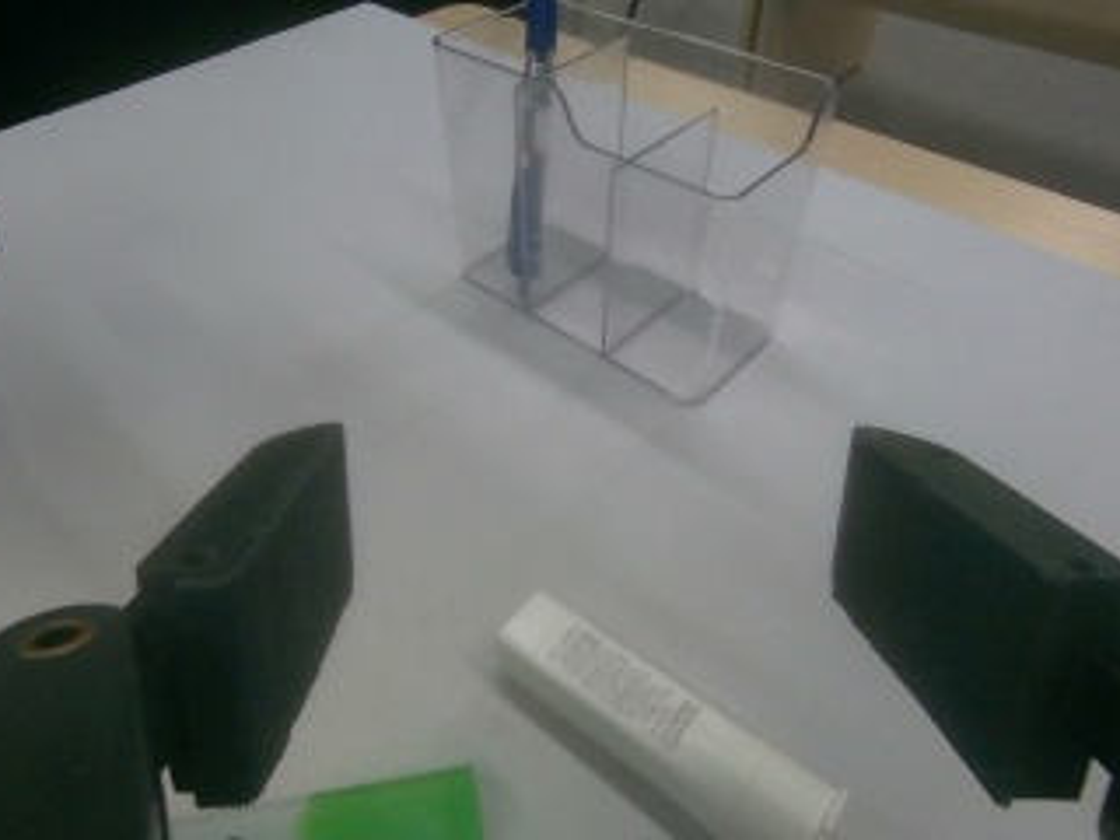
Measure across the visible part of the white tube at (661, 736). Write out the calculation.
Real size ≈ 2.2 cm
Edge pixels: (638, 771), (691, 693)
Size in pixels = √((691 - 638)² + (771 - 693)²) = 94 px
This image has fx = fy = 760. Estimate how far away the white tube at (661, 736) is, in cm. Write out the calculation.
Depth = focal length × real size / size in pixels = 760 × 2.2 / 94 = 17.8 cm
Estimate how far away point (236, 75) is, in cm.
49.5
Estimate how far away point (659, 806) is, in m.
0.19
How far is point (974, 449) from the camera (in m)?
0.26
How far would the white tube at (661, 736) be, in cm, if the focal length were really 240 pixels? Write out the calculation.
Depth = focal length × real size / size in pixels = 240 × 2.2 / 94 = 5.6 cm
